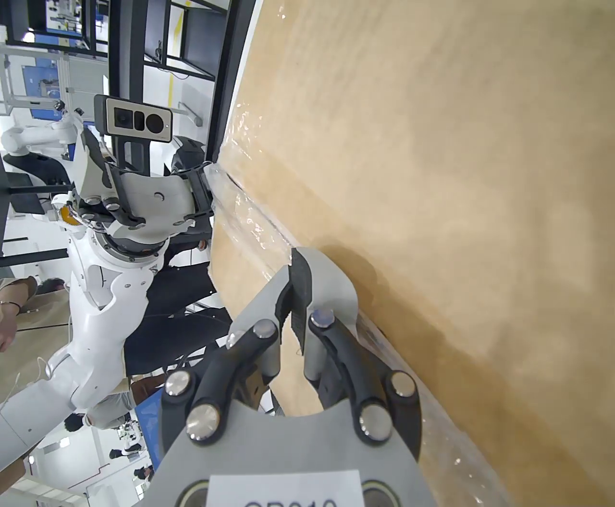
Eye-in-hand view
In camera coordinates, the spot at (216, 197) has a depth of 20.3 centimeters.
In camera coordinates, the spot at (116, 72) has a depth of 61.0 centimeters.
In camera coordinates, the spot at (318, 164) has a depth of 11.3 centimeters.
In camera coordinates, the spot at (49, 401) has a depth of 36.4 centimeters.
